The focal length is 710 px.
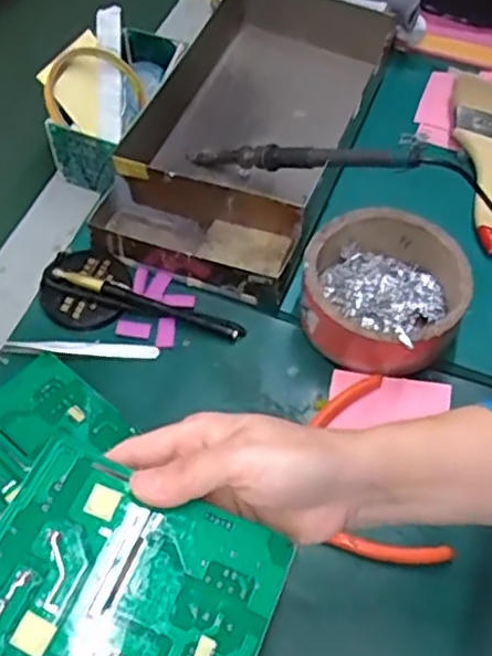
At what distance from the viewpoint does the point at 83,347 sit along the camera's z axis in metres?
0.536

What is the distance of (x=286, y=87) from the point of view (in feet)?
2.255

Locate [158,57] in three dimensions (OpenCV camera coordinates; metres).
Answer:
(-0.079, -0.246, 0.640)

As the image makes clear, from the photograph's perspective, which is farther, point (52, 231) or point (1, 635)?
point (52, 231)

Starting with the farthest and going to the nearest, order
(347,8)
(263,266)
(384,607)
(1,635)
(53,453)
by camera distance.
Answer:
(347,8)
(263,266)
(384,607)
(53,453)
(1,635)

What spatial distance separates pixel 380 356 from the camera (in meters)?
0.502

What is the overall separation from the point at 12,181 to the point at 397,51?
416 mm

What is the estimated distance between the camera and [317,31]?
0.700 metres

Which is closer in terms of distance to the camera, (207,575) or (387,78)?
(207,575)

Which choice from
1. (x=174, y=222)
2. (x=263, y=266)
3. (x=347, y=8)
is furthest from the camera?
(x=347, y=8)

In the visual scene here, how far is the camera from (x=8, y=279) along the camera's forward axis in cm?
56.4

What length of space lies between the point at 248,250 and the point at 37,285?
0.168 metres

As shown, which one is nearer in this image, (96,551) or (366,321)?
(96,551)

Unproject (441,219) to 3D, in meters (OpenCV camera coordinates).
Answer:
(0.169, -0.094, 0.598)

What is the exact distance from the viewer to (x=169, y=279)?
565 mm

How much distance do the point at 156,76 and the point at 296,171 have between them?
16.9cm

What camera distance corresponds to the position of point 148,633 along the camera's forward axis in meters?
0.278

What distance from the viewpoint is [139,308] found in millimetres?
547

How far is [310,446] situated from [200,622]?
8.1cm

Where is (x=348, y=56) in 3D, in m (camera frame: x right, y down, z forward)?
(0.104, -0.276, 0.704)

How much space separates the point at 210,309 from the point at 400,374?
0.154m

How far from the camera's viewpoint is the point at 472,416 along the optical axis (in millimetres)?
331

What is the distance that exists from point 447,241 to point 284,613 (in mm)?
289
